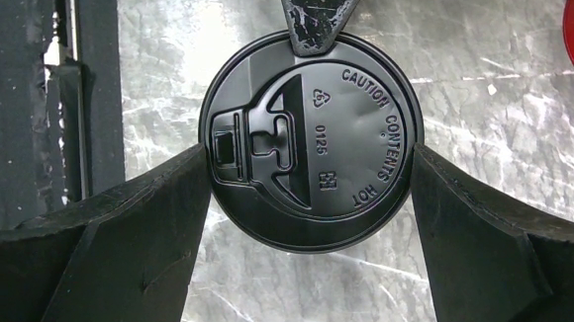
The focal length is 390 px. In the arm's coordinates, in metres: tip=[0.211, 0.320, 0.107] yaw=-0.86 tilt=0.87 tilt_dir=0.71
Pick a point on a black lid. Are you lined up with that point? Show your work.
Black lid: pixel (309, 137)
Where the gripper would land, going straight down: (310, 153)
Gap right in the picture ≈ 0.000 m
Gap up in the picture ≈ 0.006 m
Picture right, in the arm's axes = (cos(yaw), sin(yaw)) = (cos(-0.86), sin(-0.86)) = (0.652, -0.758)
Picture up, in the arm's axes = (-sin(yaw), cos(yaw)) = (0.758, 0.652)
Move = gap right * picture right + gap up * picture up = 0.000 * (0.652, -0.758) + 0.006 * (0.758, 0.652) = (0.005, 0.004) m
New position = tip + move = (0.211, 0.320) + (0.005, 0.004) = (0.216, 0.324) m
Distance to move = sqrt(0.005^2 + 0.004^2) = 0.006 m
Lined up (within 0.02 m)? 0.006 < 0.02, so yes
